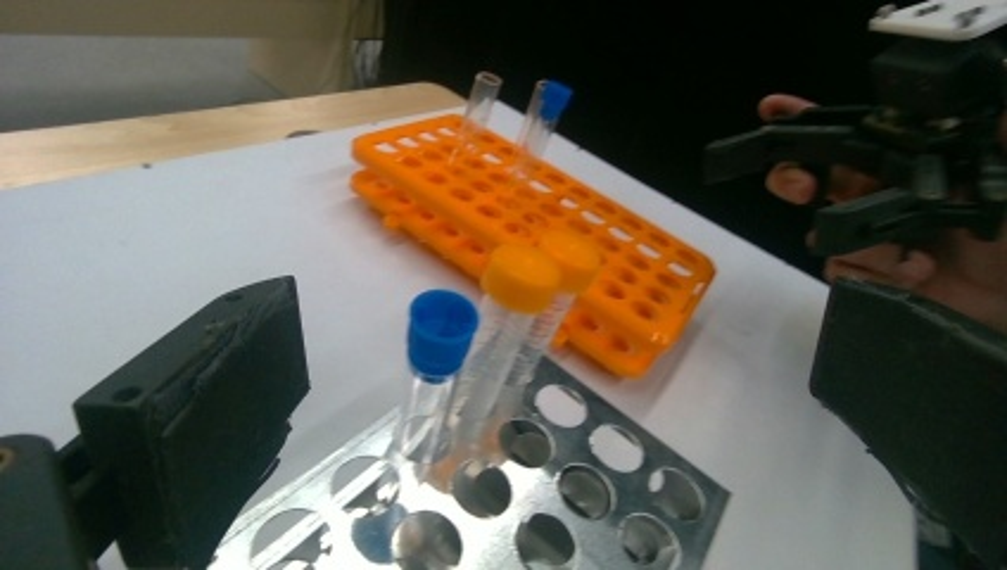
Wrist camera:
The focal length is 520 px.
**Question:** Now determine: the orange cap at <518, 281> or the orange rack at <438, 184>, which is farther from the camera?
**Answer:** the orange rack

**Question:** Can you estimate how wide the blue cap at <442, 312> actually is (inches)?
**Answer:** 0.6 in

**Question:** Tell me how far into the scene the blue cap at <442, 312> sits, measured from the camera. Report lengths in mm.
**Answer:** 124 mm

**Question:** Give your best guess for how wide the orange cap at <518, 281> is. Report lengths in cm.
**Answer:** 2.0 cm

